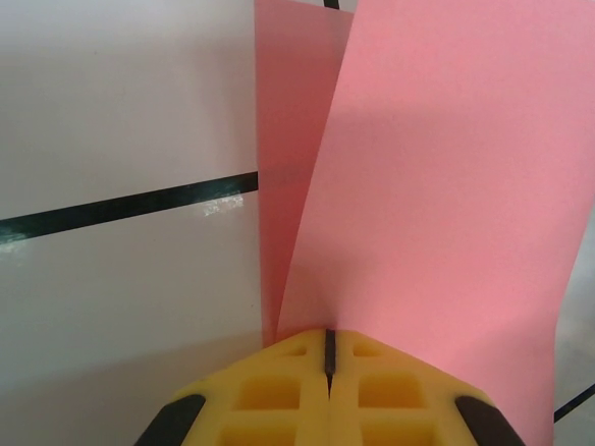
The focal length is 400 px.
Operator: Report fingertip-to-paper at [460, 161] range. (in mm) Just the number.
Robot: 55
